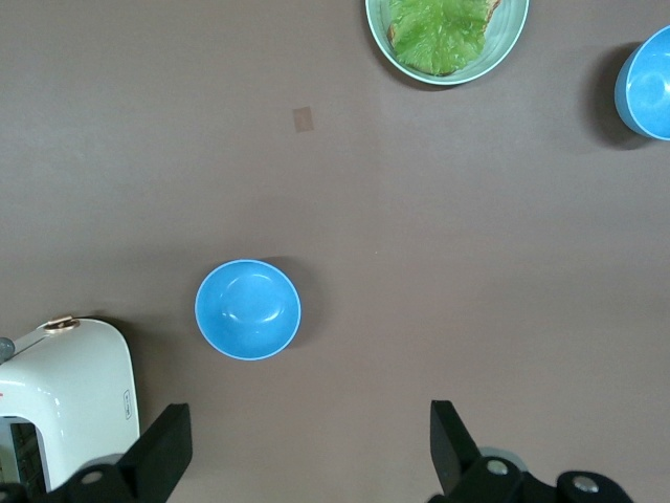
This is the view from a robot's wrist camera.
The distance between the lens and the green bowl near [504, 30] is 0.499 m.
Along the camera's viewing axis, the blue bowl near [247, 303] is 0.562 m out.
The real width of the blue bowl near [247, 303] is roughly 0.135 m.
